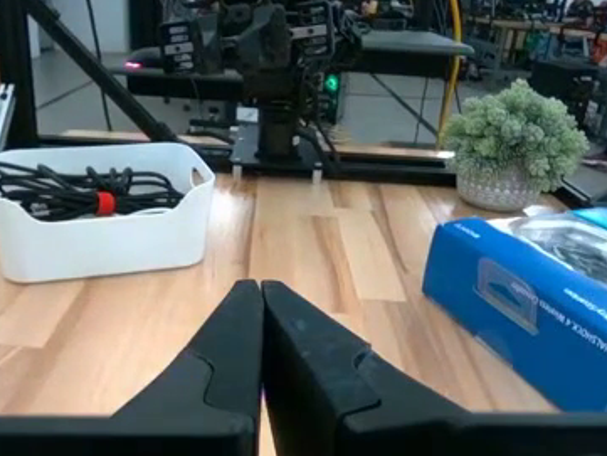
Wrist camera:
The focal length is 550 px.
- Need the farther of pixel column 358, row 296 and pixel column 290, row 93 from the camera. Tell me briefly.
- Pixel column 290, row 93 is the more distant one.
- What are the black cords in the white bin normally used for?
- They are normally used to carry power or data between electronic devices.
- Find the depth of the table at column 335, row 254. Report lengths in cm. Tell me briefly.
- Roughly 54 cm.
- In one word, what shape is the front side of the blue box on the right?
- Rectangular
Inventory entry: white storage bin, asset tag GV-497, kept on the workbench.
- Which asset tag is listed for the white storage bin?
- GV-497
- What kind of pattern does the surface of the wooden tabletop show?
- Wood grain in plank-like strips
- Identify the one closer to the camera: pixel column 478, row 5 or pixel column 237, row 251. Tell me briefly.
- Pixel column 237, row 251 is in front.
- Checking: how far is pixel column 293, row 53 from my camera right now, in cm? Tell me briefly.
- The camera is 65 cm from pixel column 293, row 53.
